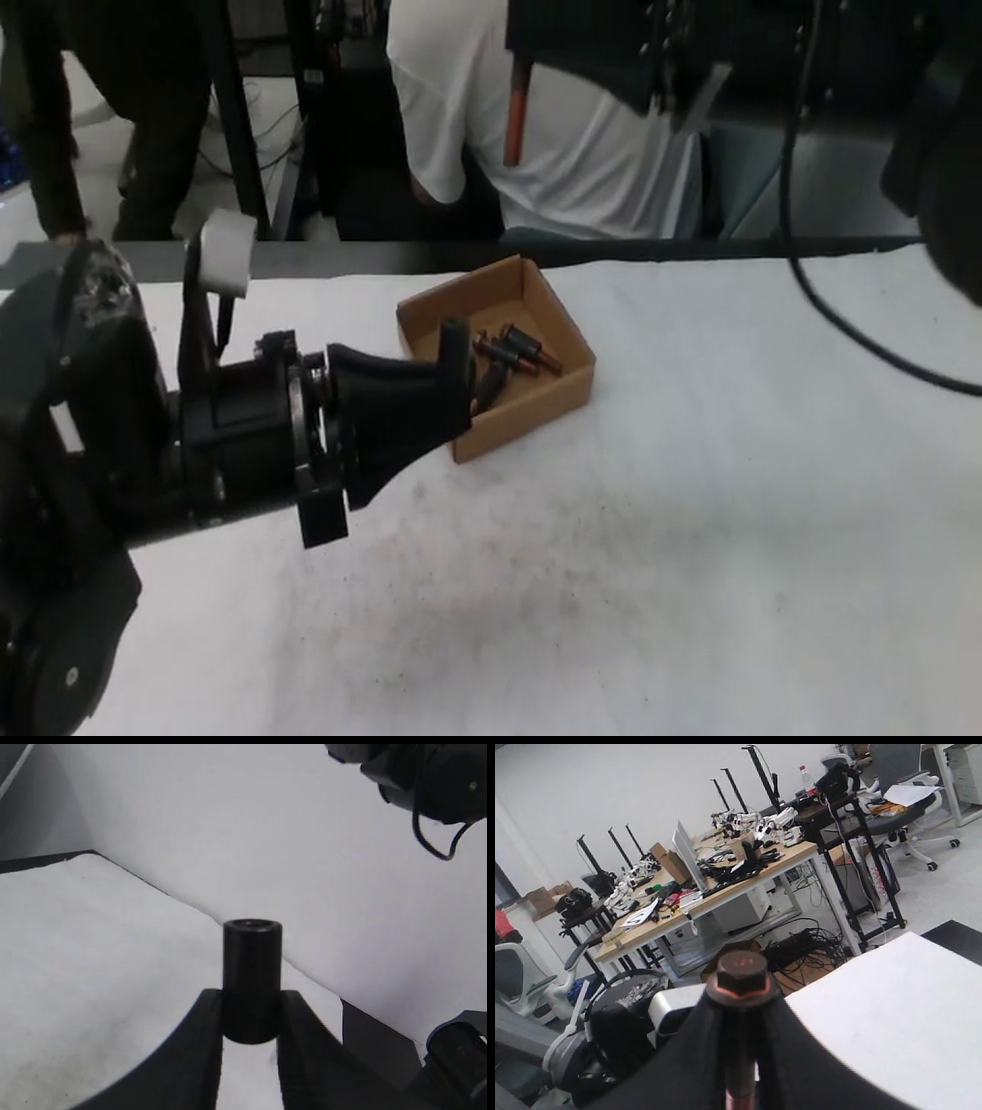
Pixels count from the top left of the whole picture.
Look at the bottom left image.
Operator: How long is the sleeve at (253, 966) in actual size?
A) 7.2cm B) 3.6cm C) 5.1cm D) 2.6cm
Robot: B
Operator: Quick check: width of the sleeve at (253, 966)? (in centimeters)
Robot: 1.7cm
